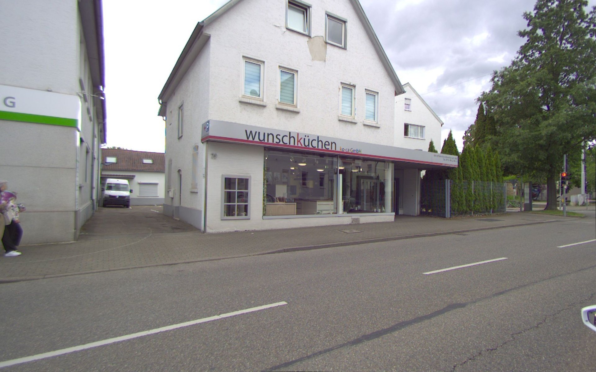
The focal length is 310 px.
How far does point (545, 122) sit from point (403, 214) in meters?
13.0

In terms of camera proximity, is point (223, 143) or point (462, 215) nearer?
point (223, 143)

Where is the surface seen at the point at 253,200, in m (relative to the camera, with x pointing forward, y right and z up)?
(11.08, -1.70, -0.42)

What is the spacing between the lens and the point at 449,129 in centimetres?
1806

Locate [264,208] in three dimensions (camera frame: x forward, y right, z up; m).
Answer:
(11.61, -1.36, -0.75)

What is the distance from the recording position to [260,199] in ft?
36.9

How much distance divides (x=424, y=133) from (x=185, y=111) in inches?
1145

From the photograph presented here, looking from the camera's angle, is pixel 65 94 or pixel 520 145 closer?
pixel 65 94

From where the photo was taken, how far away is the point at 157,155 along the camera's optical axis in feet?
124

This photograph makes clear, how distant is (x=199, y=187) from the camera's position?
426 inches

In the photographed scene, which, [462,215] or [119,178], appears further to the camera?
[119,178]

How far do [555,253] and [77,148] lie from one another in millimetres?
14044

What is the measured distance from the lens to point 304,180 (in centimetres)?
2116

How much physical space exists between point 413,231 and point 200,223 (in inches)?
301

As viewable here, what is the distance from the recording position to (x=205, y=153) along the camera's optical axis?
33.2ft

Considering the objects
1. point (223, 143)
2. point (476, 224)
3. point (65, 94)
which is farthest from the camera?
point (476, 224)

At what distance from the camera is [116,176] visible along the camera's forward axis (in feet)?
109

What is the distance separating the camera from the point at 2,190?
6.49m

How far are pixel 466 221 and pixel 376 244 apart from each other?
798cm

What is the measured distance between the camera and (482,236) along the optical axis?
35.2 feet

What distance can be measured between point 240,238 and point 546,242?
925cm

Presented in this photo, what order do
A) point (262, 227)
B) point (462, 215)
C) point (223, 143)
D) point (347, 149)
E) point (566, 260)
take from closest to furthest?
point (566, 260), point (223, 143), point (262, 227), point (347, 149), point (462, 215)

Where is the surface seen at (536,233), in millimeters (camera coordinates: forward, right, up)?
(11422, 8821, -1628)
